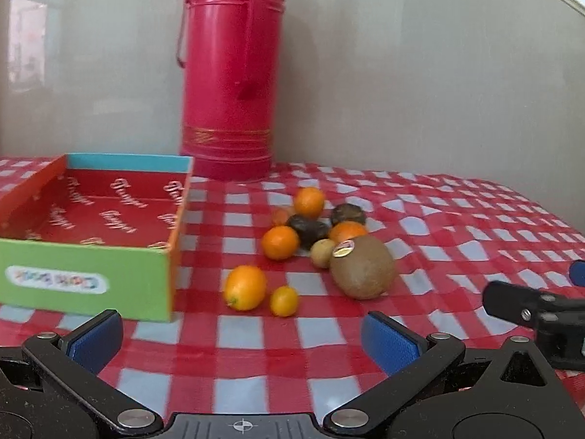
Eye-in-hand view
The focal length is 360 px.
To get the tall red thermos at column 228, row 65 sharp after focusing on the brown kiwi at column 363, row 273, would the focus have to move farther out?
A: yes
B: no
A
If the brown kiwi at column 363, row 273 is to end up where the tall red thermos at column 228, row 65 is now, must it go right or left in the camera view?
A: right
B: left
B
A person stands across from the camera looking straight at it. To that person, is the brown kiwi at column 363, row 273 on the right or left side of the tall red thermos at column 228, row 65?
A: left
B: right
A
If a depth cutoff kept only the closer of the tall red thermos at column 228, row 65 and the brown kiwi at column 363, row 273, would the tall red thermos at column 228, row 65 be cut out?
A: no
B: yes
B
